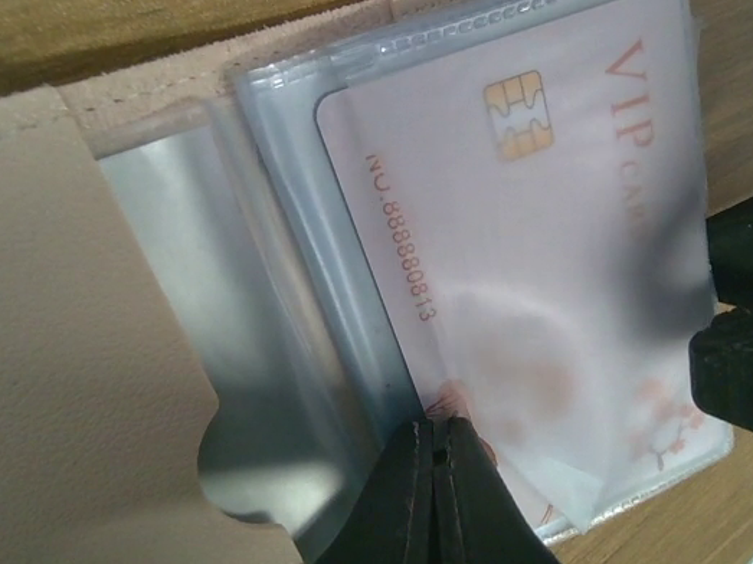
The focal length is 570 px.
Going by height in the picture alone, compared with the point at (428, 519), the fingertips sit higher.
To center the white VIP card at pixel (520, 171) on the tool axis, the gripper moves 0.5 in right and 1.8 in up.
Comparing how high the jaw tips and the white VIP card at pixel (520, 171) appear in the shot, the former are lower.
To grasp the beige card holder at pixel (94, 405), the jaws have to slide left.
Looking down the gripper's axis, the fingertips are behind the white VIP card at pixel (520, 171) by 0.4 in.
